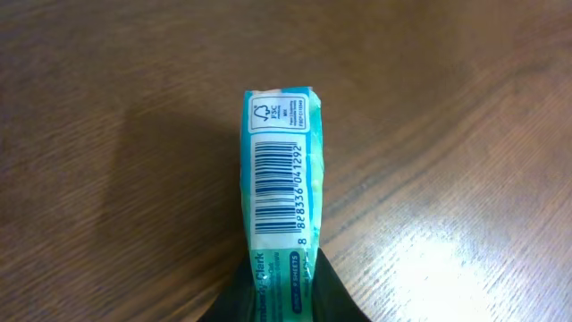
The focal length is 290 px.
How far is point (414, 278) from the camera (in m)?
0.15
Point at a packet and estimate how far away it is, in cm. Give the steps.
Location: (281, 133)
Opposite edges: (242, 204), (321, 204)
Apparent span = 321 - 242 = 79 px
True span: about 2.2 cm
Depth = focal length * true span / apparent span = 290 * 2.2 / 79 = 8.1 cm
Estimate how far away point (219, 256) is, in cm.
12.5
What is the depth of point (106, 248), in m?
0.11
